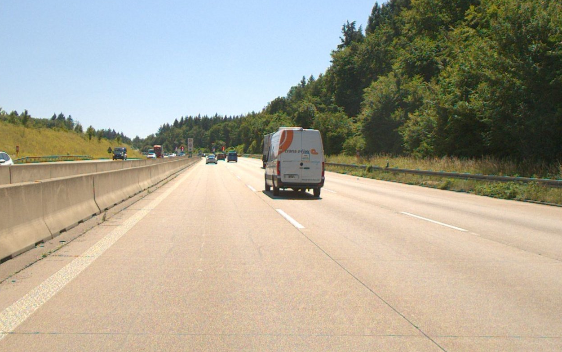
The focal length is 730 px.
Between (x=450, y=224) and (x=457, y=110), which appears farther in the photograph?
(x=457, y=110)

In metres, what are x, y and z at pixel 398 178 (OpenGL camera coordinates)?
(8.17, -0.13, -51.27)

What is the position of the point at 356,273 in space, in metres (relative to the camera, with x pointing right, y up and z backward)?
(1.07, -1.31, -10.43)

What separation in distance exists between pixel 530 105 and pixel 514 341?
118ft

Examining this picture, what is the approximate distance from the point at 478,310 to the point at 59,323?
4.38m

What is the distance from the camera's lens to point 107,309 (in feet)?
25.1

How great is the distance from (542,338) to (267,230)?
969cm

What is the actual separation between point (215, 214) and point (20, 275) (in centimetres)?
1091

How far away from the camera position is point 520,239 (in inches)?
605

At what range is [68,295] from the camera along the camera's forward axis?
8.36 m

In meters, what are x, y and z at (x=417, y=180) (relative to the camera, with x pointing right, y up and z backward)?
(8.71, -0.28, -47.06)

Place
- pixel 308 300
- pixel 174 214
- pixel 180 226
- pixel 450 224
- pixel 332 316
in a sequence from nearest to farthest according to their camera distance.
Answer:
1. pixel 332 316
2. pixel 308 300
3. pixel 180 226
4. pixel 450 224
5. pixel 174 214

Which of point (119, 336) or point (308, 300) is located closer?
point (119, 336)

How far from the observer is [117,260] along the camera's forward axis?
11.1 meters

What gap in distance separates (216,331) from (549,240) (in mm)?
10568

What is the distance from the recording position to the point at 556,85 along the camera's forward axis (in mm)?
35117

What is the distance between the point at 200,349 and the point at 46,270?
4.83 m

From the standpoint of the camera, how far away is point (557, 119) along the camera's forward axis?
34.4 metres

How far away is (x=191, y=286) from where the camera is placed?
9074 millimetres

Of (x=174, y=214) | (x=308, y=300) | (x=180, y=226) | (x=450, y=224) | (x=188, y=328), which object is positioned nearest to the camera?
(x=188, y=328)

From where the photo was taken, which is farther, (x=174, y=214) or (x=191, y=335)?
(x=174, y=214)

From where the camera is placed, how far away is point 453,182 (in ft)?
130

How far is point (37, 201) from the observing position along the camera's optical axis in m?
12.6
